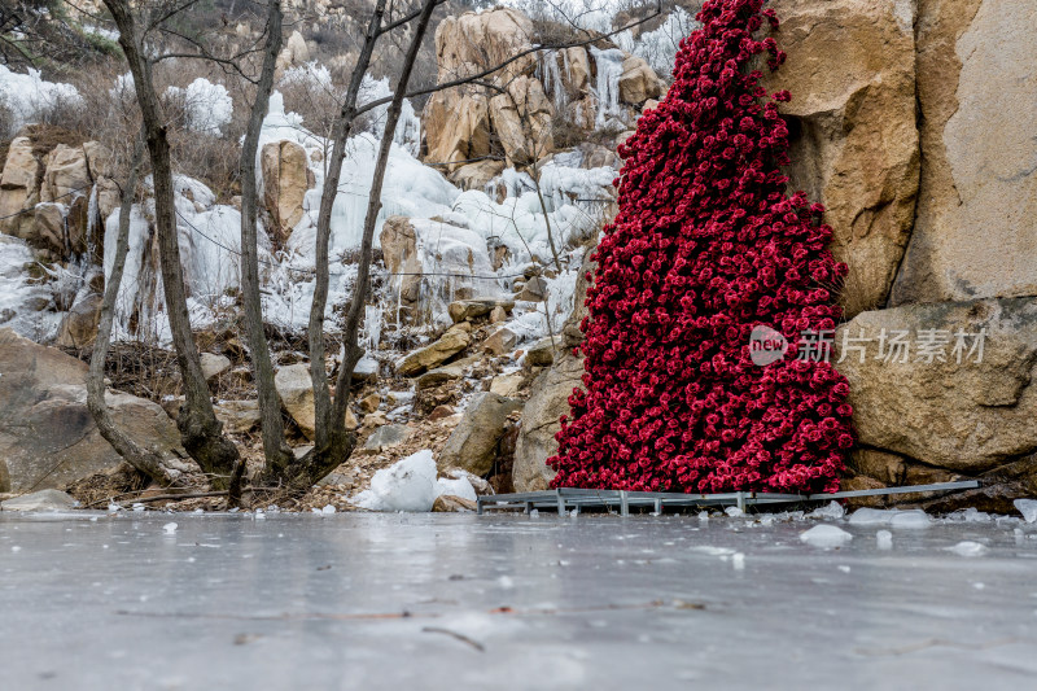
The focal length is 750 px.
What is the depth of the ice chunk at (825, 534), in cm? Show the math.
Opposite edges: (799, 536), (852, 536)
Physical span ≈ 15.4 cm
Apparent span = 852 - 799 = 53 px
Depth = focal length × physical span / apparent span = 750 × 15.4 / 53 = 217.9 cm
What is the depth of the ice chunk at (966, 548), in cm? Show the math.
Opposite edges: (946, 548), (987, 550)
Physical span ≈ 10.2 cm
Apparent span = √((987 - 946)² + (550 - 548)²) = 41 px
Depth = focal length × physical span / apparent span = 750 × 10.2 / 41 = 186.6 cm
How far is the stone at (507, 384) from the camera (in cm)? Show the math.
Opposite edges: (490, 384), (524, 384)
Physical span ≈ 35.8 cm
Apparent span = 524 - 490 = 34 px
Depth = focal length × physical span / apparent span = 750 × 35.8 / 34 = 789.7 cm
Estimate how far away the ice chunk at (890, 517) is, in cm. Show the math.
Opposite edges: (848, 516), (930, 519)
Physical span ≈ 34.3 cm
Apparent span = √((930 - 848)² + (519 - 516)²) = 82 px
Depth = focal length × physical span / apparent span = 750 × 34.3 / 82 = 313.7 cm
